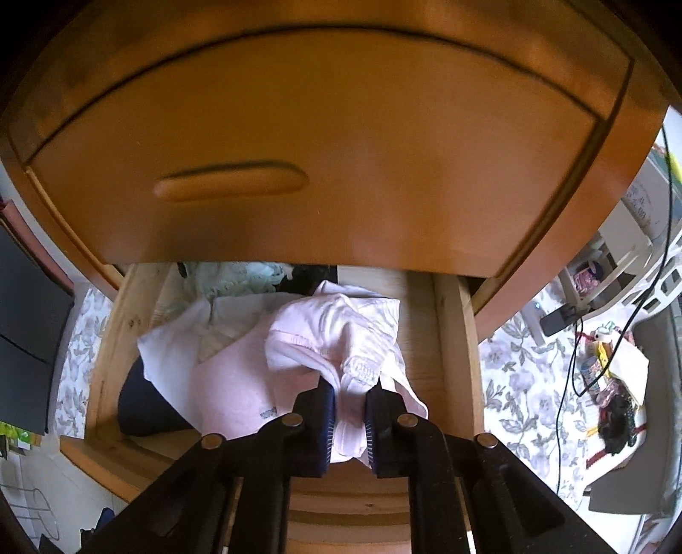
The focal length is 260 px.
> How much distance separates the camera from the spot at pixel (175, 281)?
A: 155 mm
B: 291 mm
B
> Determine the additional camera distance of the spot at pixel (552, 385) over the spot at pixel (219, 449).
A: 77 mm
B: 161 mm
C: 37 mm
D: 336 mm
D
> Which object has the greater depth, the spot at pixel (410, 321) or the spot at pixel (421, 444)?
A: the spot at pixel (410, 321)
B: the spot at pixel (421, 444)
A
